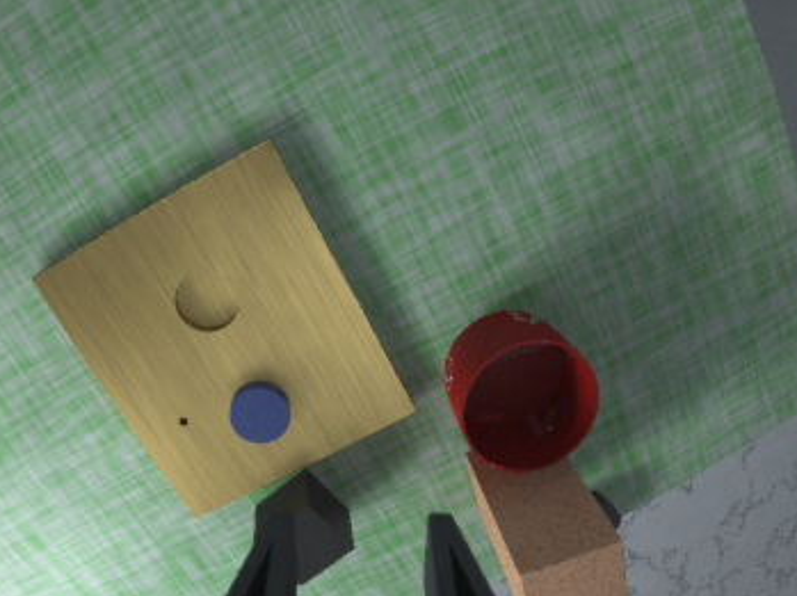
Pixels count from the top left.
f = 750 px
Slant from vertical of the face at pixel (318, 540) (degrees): 90
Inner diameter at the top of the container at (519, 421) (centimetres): 8
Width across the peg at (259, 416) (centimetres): 4
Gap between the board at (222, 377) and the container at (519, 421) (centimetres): 2
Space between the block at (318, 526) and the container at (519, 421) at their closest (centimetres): 10
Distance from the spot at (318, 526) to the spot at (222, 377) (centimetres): 11
